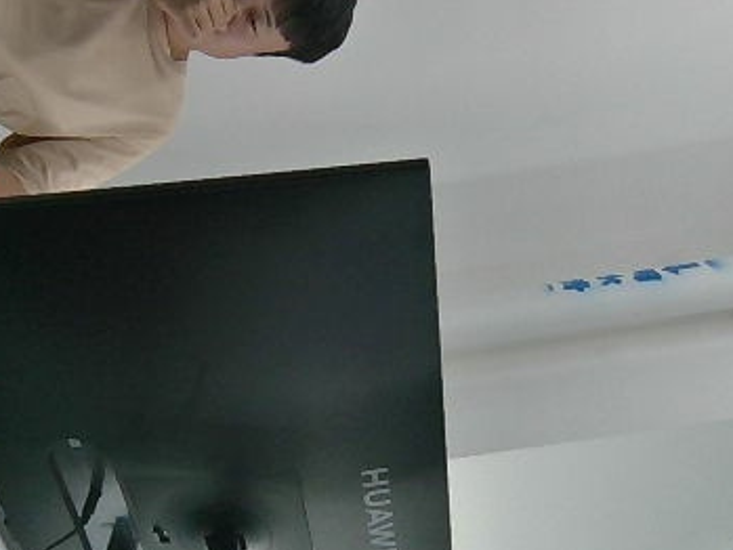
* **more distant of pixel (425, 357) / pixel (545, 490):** Pixel (545, 490).
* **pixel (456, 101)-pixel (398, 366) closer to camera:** Pixel (398, 366).
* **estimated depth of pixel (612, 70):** 7.8 ft.
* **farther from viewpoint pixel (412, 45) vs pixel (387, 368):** Pixel (412, 45).
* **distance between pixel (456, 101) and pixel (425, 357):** 6.1 ft.
